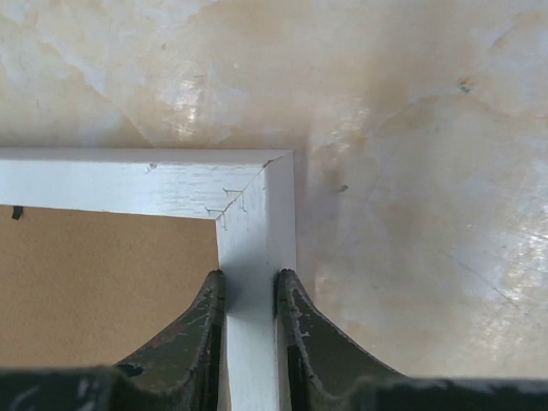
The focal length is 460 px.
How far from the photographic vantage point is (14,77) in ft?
0.599

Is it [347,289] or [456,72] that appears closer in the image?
[456,72]

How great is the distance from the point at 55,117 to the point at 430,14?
14.2 centimetres

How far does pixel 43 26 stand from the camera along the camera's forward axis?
0.171 m

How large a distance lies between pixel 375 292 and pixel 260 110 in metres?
0.072

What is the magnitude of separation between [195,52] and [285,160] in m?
0.048

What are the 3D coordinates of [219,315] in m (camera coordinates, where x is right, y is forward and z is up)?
(-0.012, 0.101, -0.024)

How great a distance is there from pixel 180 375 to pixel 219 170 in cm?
7.6

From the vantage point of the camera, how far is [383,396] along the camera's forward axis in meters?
0.033

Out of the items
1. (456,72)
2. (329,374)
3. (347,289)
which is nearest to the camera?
(329,374)

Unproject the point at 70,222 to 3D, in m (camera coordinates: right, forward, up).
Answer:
(-0.083, 0.184, -0.007)

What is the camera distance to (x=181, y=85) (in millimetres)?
158

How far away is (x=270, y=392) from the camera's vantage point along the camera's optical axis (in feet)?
0.474

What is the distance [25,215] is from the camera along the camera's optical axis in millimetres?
192

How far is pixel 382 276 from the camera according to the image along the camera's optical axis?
153mm

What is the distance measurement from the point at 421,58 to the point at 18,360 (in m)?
0.219

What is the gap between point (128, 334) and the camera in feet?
0.614

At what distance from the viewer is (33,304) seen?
0.202 metres

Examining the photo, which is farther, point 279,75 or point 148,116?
point 148,116

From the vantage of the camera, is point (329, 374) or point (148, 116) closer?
point (329, 374)

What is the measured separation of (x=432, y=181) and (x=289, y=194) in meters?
0.045

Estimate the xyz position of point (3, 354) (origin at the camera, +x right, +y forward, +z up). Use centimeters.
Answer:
(-13.2, 21.8, -7.3)

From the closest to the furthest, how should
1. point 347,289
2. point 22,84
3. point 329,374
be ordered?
1. point 329,374
2. point 347,289
3. point 22,84
